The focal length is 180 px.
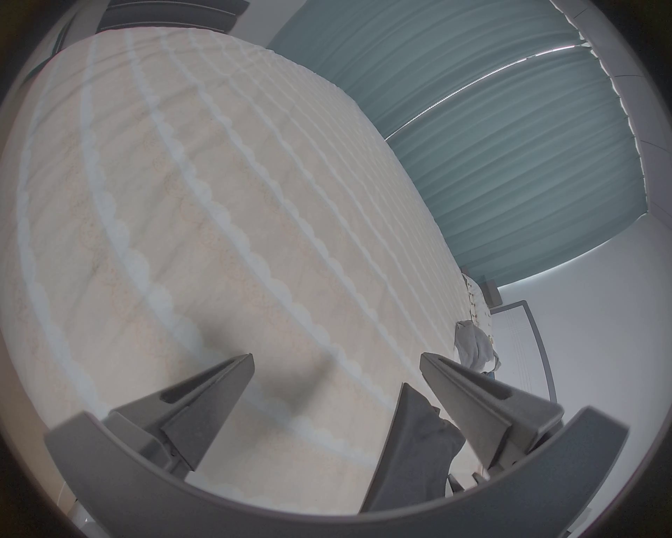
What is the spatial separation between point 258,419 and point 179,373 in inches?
2.46

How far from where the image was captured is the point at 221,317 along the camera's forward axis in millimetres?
113

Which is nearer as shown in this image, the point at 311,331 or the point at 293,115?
the point at 311,331

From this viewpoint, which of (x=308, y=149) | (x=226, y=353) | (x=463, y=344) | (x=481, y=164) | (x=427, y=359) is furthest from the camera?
(x=481, y=164)

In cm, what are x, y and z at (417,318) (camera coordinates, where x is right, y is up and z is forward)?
(16.7, -9.9, 34.2)

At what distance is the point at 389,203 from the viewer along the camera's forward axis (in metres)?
0.465

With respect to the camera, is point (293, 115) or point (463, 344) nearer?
point (293, 115)

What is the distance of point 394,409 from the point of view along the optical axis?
20.6cm

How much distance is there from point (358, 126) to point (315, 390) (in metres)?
0.840

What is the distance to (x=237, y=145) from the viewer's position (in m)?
0.168

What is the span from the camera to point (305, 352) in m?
0.151

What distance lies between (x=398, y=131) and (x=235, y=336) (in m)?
1.637

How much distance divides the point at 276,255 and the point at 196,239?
2.76 inches

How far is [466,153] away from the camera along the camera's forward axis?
3.400 feet

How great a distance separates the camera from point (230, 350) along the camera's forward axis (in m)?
0.109

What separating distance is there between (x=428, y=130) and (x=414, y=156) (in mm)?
238

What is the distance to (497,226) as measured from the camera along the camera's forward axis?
3.903ft

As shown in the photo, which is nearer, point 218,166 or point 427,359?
point 427,359

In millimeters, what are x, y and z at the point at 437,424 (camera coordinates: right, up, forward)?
(171, -259, 220)

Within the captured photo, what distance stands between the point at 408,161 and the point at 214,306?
160.8cm

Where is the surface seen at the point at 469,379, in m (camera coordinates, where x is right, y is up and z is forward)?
(0.052, -0.043, 0.054)

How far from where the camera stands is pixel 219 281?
0.395ft

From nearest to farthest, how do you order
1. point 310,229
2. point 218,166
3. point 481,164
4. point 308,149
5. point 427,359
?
1. point 427,359
2. point 218,166
3. point 310,229
4. point 308,149
5. point 481,164
